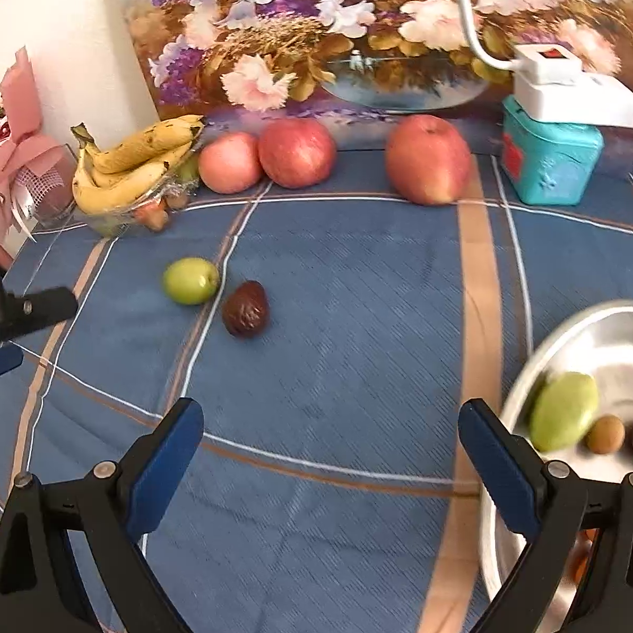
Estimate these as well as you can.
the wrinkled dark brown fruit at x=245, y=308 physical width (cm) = 3.3
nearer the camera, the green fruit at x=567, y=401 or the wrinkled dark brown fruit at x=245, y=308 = green fruit
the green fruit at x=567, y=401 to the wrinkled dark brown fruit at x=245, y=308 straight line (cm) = 20.2
